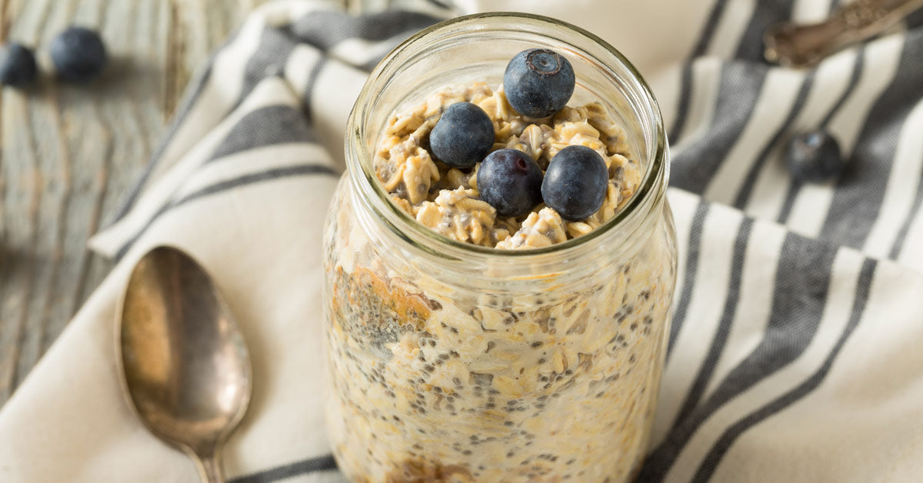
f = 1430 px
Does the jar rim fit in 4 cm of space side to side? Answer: Nope
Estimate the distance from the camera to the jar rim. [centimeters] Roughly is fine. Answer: 28
